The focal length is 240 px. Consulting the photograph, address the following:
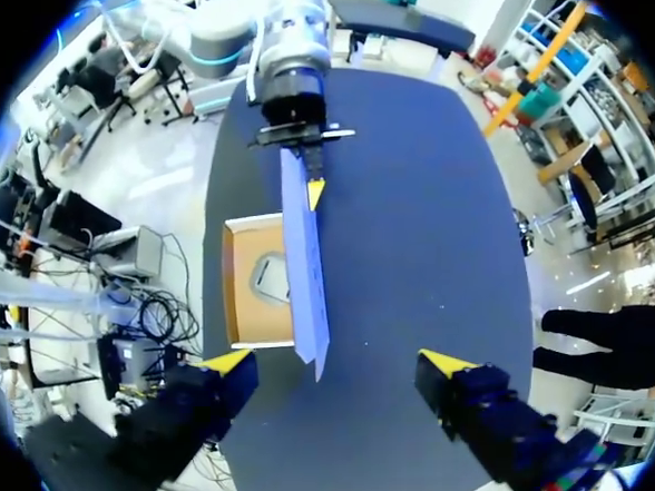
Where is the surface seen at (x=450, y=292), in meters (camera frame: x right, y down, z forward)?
(0.227, 0.083, 0.382)

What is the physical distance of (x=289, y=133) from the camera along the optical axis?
261mm

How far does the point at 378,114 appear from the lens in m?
0.497

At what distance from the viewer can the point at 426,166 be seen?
0.459m

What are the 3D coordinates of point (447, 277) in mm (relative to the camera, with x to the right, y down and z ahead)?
(222, 57, 389)

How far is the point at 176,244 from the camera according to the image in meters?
1.044

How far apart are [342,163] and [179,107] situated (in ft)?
6.554

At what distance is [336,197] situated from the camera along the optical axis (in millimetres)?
421

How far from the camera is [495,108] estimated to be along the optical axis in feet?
5.171

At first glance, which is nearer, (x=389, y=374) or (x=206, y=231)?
(x=389, y=374)

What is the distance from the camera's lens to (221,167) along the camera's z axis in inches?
17.02

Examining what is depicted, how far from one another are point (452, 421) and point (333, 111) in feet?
1.892

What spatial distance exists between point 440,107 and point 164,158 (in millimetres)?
1724

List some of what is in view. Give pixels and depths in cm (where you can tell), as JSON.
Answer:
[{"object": "lid", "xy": [305, 267]}, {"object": "stand", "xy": [270, 276], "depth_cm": 37.1}]

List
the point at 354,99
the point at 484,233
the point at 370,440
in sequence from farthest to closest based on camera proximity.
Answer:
the point at 354,99 > the point at 484,233 > the point at 370,440

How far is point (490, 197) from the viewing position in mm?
453

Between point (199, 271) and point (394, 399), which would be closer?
point (394, 399)

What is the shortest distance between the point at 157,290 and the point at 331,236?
1045 millimetres
